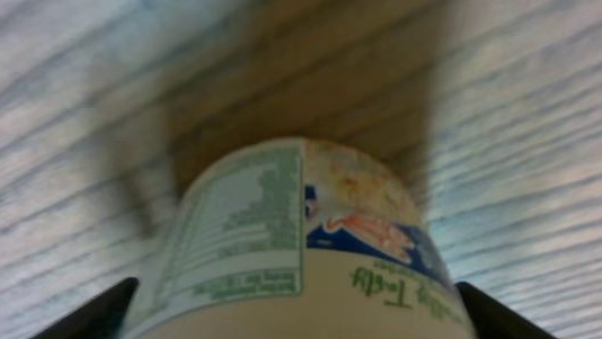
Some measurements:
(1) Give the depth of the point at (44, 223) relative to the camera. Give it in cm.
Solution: ~10.3 cm
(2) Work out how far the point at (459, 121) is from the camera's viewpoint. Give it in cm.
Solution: ~8.9 cm
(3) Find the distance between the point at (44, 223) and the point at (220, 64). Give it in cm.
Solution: ~7.0 cm
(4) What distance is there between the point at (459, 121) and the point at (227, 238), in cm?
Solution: ~6.2 cm
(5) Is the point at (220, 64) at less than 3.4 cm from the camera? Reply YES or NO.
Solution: NO
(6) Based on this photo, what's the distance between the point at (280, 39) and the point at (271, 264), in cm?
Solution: ~4.7 cm
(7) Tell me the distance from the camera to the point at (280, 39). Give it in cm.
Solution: ~7.8 cm
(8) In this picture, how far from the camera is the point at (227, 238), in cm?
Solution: ~6.7 cm
